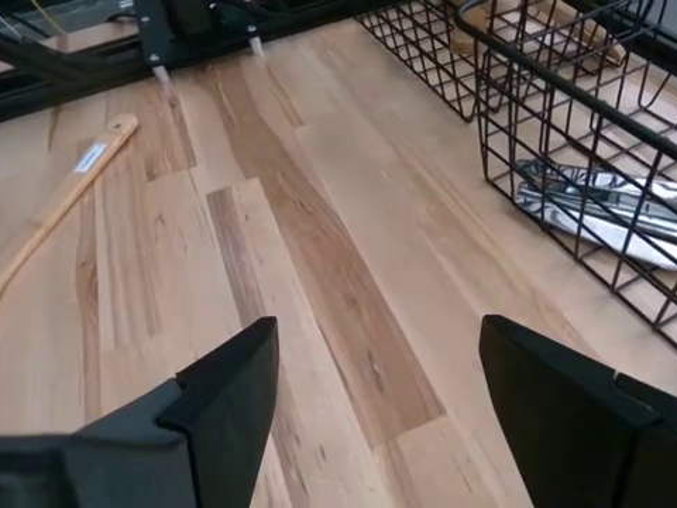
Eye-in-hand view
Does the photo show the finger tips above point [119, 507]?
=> Yes.
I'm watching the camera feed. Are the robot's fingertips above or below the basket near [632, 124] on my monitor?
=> Below.
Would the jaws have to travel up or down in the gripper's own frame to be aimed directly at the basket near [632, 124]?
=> Up.
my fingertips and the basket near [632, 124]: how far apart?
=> About 13.7 cm.
